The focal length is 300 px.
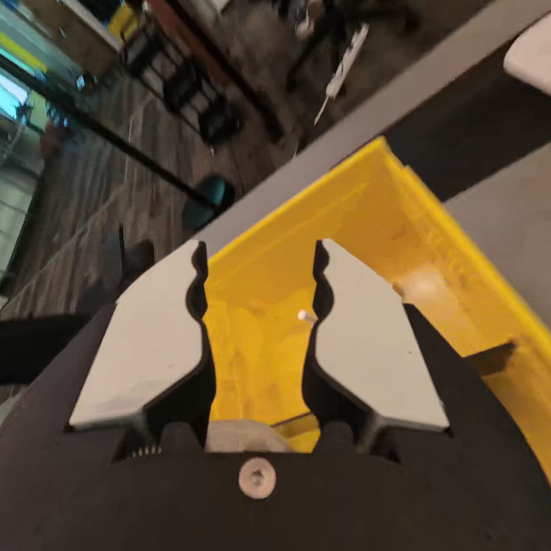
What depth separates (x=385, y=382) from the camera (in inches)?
2.76

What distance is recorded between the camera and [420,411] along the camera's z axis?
65 mm

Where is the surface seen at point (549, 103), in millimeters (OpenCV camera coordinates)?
(220, -139, 253)

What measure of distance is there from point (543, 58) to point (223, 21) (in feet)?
11.724

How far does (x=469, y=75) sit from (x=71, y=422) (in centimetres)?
40.7

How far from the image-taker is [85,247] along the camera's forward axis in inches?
114.46

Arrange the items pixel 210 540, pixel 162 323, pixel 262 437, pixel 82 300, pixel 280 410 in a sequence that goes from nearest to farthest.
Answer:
pixel 210 540, pixel 162 323, pixel 262 437, pixel 280 410, pixel 82 300

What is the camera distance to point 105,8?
402.8 cm

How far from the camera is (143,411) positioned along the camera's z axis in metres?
0.062

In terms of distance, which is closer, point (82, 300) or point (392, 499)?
point (392, 499)

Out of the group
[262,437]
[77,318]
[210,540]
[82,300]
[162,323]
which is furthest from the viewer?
[82,300]

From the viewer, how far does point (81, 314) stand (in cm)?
81.6

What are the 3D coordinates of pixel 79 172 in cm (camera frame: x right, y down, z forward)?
(-282.0, -147.7, 416.3)

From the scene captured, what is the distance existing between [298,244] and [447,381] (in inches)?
8.40

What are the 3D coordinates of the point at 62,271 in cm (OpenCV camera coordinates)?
(-222.4, -3.7, 303.5)

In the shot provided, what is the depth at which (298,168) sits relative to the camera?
15.82 inches

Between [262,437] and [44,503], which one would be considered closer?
[44,503]

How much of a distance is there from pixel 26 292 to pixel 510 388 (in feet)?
15.379

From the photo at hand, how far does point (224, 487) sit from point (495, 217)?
279mm

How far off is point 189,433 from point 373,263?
258 mm

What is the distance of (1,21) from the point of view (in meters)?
3.903

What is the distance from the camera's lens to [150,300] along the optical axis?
3.54 inches

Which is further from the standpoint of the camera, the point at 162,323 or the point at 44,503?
the point at 162,323
